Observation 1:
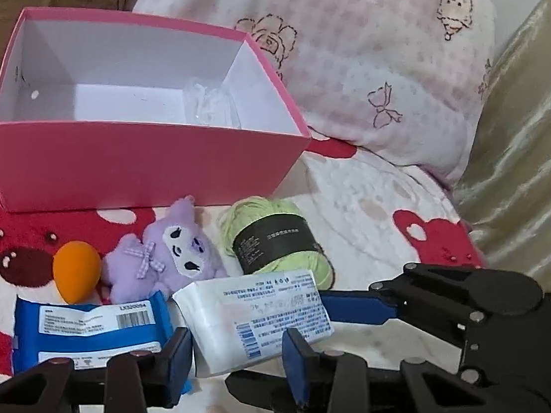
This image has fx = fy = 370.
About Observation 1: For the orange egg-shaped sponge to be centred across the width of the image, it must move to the right.
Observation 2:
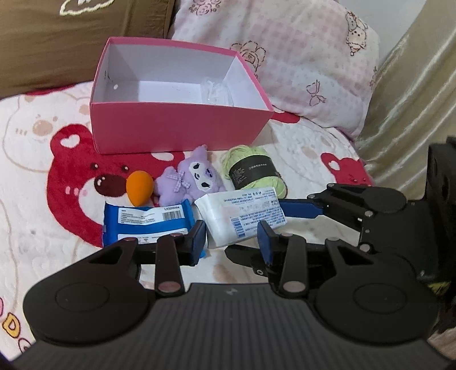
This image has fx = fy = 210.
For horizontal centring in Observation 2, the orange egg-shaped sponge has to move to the right.
